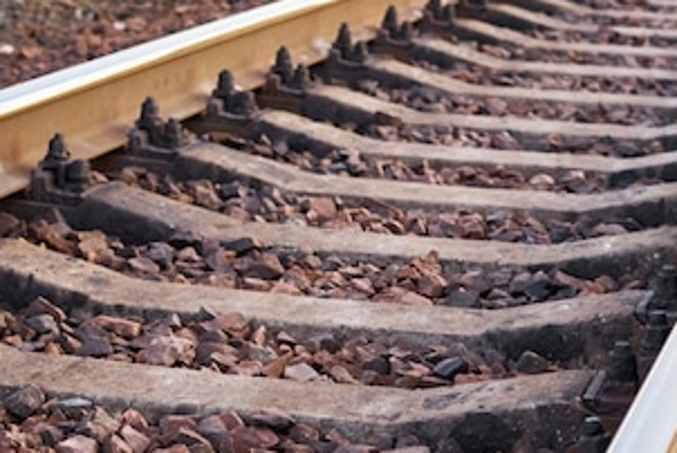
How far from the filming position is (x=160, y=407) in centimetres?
354

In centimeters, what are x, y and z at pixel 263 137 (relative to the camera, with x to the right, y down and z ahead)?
(-21, -25, 557)

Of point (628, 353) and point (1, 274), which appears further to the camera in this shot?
point (1, 274)

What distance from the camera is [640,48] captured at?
7.89 meters

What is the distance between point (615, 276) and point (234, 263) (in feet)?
2.79

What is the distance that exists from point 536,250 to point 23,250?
3.85 ft

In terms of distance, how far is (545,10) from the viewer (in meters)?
8.83

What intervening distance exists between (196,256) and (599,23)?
456cm

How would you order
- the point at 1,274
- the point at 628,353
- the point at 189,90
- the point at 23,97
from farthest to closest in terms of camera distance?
the point at 189,90, the point at 23,97, the point at 1,274, the point at 628,353

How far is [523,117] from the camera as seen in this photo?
6433 mm

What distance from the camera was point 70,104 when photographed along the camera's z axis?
5059 mm

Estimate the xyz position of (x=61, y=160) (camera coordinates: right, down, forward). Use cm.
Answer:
(-65, -15, 471)

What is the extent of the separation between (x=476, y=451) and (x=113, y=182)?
170cm

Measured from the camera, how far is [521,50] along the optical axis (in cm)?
771

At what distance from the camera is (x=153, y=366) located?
374cm

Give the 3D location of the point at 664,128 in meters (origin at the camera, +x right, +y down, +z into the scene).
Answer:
(1.00, -0.30, 6.10)

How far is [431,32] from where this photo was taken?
769cm

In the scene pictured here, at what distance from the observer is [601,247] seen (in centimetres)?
450

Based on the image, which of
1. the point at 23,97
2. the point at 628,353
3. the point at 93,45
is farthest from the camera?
the point at 93,45

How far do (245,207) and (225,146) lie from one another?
1.67 ft

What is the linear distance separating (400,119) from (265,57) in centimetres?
52

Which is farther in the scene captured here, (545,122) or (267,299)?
(545,122)

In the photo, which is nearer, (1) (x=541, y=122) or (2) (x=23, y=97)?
(2) (x=23, y=97)
